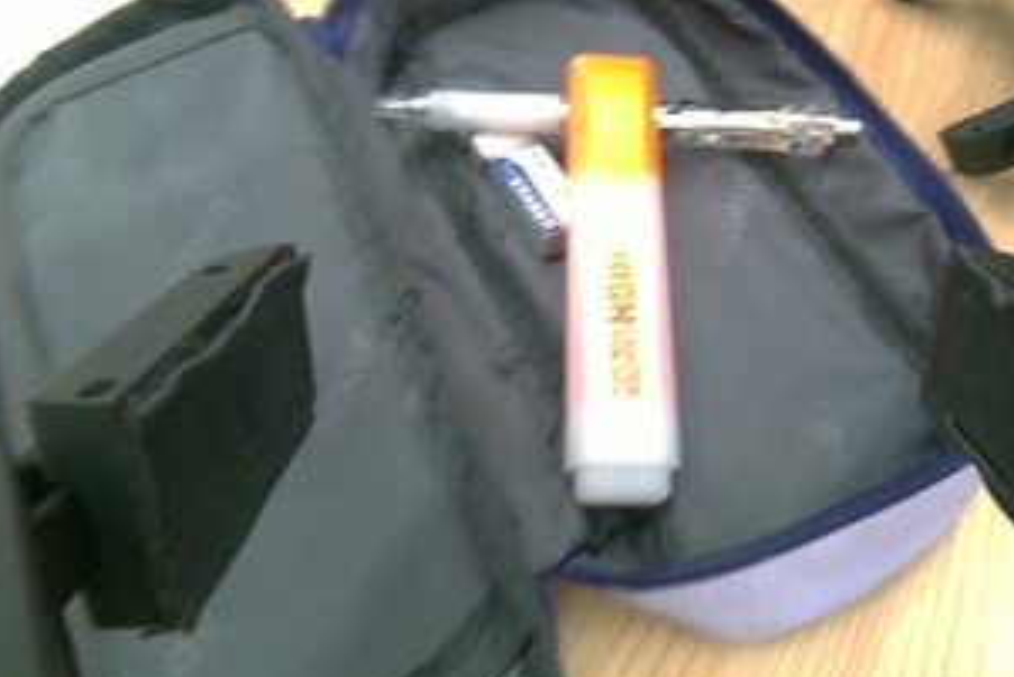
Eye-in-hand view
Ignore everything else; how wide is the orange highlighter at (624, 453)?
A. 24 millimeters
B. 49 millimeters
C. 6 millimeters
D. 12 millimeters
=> A. 24 millimeters
